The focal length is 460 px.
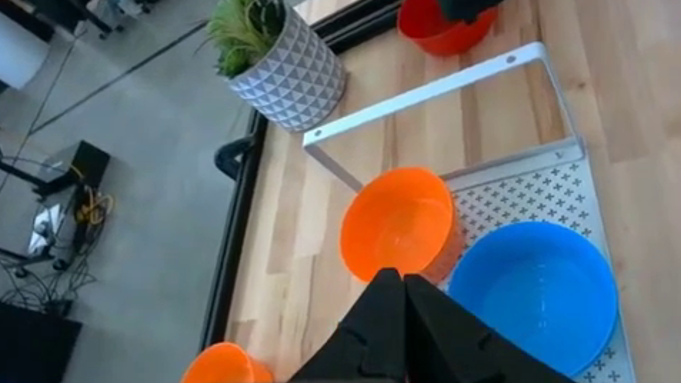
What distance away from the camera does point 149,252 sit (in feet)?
8.263

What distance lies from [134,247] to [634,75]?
8.769 feet

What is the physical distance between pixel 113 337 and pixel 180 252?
1.788ft

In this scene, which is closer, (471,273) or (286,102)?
(471,273)

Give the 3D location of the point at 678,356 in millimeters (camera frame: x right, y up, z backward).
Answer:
(226, -110, -289)

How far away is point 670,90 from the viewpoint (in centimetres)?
37.6

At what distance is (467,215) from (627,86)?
0.181m

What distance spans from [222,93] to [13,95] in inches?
158.54

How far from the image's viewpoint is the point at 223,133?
2641mm

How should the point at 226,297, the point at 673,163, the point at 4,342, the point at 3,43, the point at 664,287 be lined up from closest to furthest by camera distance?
the point at 664,287
the point at 673,163
the point at 226,297
the point at 4,342
the point at 3,43

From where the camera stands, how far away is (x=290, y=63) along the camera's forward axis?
0.584 m

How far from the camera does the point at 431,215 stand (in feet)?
1.486

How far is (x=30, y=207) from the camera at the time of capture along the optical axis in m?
3.385

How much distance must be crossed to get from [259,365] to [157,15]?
451.0 centimetres

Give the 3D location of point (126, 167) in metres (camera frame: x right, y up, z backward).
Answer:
(-1.434, 0.155, -3.181)

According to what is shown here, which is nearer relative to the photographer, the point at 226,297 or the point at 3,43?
the point at 226,297

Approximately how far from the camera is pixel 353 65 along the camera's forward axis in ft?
2.191

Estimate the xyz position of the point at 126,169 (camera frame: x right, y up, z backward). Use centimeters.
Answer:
(-142.9, 14.5, -316.9)

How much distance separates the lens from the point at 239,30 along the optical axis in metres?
0.566

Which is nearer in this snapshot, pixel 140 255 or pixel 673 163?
pixel 673 163

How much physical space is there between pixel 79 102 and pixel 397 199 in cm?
470.7

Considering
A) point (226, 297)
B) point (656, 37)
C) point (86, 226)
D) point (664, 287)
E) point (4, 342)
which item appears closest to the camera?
point (664, 287)

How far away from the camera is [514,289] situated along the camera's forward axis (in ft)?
1.204
